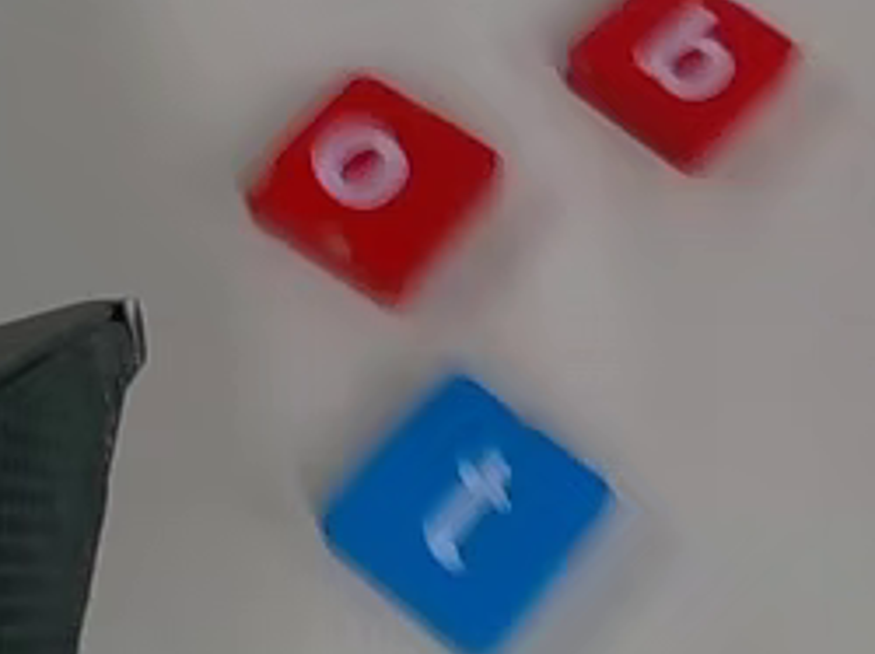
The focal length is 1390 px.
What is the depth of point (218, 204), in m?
0.24
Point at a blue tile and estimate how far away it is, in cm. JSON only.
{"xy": [463, 515], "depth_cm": 20.4}
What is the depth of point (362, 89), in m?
0.24
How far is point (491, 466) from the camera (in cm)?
20.8
